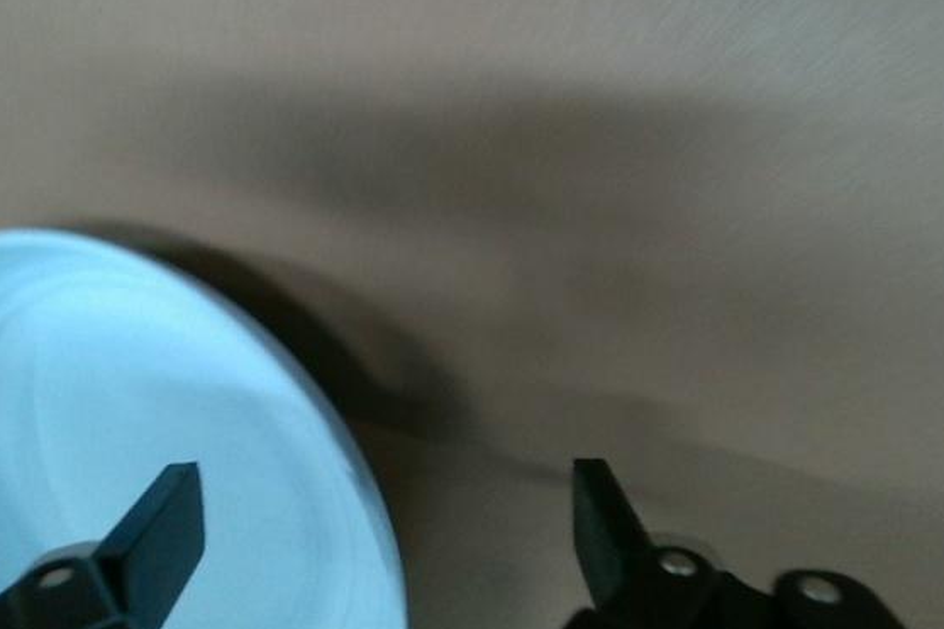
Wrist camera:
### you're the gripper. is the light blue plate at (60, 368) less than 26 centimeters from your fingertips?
yes

